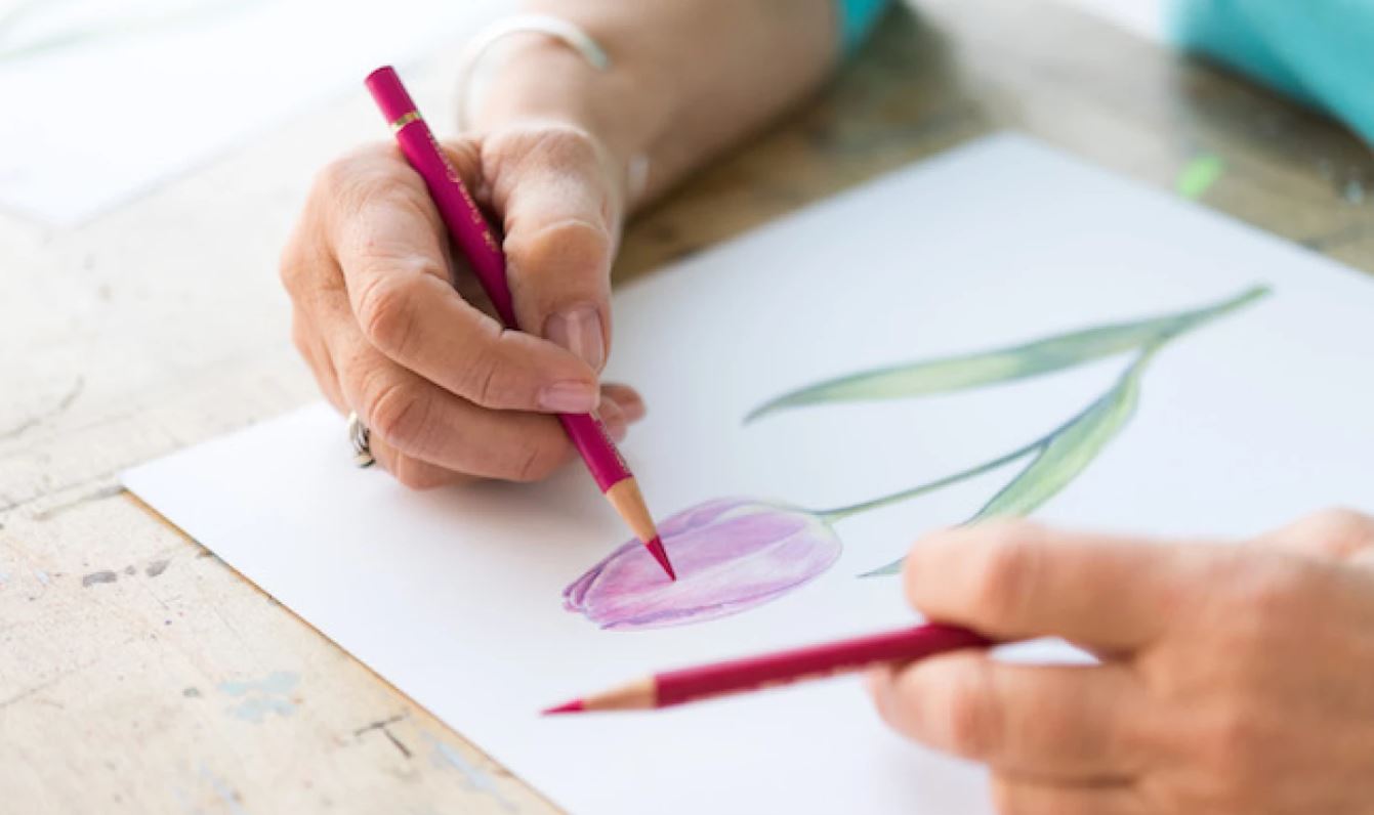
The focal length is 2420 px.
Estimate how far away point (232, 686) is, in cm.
52.3
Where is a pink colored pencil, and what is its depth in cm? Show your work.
Position in the image: (499, 293)
Edge pixels: (375, 71), (672, 576)
Size in pixels = √((672 - 375)² + (576 - 71)²) = 586 px
Actual size ≈ 13.8 cm
Depth = focal length · actual size / size in pixels = 2420 · 13.8 / 586 = 57.0 cm
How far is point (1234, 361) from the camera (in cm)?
61.1
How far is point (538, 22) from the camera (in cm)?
68.9
